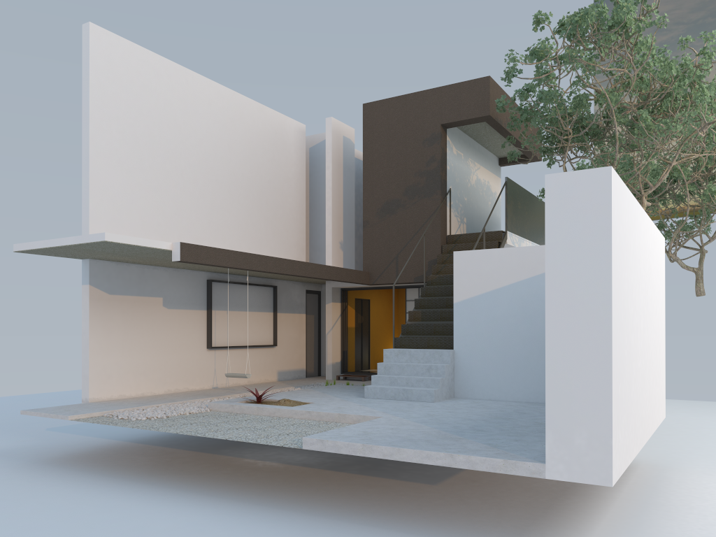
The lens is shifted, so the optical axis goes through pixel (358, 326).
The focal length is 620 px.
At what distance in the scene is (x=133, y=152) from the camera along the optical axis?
1008 centimetres

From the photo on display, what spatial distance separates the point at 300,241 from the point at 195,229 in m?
3.20

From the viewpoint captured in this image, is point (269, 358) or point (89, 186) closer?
point (89, 186)

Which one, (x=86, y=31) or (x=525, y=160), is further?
(x=525, y=160)

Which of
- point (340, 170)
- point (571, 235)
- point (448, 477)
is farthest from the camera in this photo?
point (340, 170)

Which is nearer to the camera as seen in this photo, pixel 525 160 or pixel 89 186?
pixel 89 186

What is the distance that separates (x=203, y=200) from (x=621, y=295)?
843cm

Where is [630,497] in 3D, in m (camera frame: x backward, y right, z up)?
(-6.60, 2.91, -1.83)

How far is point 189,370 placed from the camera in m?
11.1

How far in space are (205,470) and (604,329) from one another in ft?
17.6

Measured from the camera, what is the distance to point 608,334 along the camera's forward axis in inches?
179

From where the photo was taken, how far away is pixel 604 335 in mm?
4563

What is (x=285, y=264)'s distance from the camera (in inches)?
407

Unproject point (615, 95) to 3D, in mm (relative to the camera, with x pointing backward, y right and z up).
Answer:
(-8885, 3709, 3331)

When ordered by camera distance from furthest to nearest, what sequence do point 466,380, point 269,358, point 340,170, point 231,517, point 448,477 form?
point 340,170
point 269,358
point 466,380
point 448,477
point 231,517

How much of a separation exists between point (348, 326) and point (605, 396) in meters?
9.85

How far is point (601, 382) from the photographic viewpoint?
457 centimetres

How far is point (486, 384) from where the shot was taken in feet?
30.2

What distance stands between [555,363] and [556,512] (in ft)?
6.84

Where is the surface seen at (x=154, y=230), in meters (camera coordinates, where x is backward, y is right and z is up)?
(-10.45, -3.44, 1.63)

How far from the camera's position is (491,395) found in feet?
30.1

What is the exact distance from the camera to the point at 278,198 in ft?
43.7

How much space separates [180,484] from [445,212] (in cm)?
744
